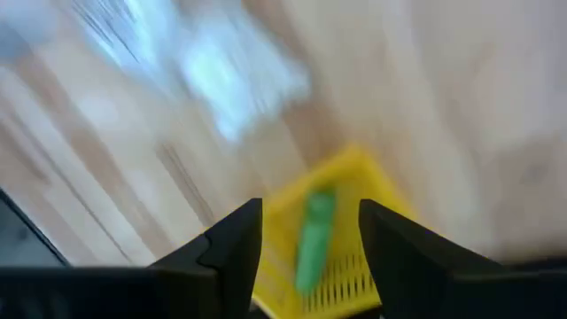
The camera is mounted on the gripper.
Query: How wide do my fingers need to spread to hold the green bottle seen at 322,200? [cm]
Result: 2.4 centimetres.
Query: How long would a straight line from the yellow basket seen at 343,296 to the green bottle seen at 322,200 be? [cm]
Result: 8.6 centimetres.
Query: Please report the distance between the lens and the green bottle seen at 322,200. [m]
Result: 0.239 metres.
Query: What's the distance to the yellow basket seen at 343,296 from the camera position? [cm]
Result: 24.6 centimetres.
